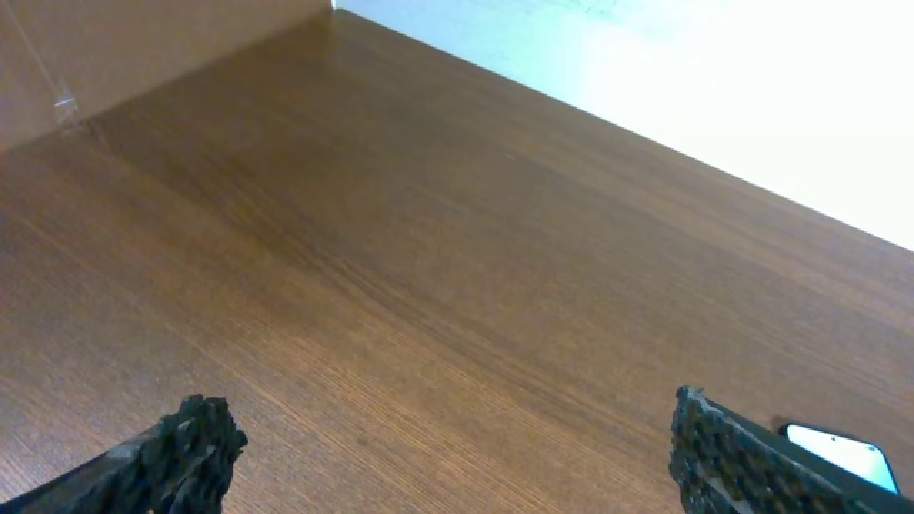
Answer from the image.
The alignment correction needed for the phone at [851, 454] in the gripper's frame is 296mm right and 212mm down.
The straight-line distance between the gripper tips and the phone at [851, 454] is 404mm.
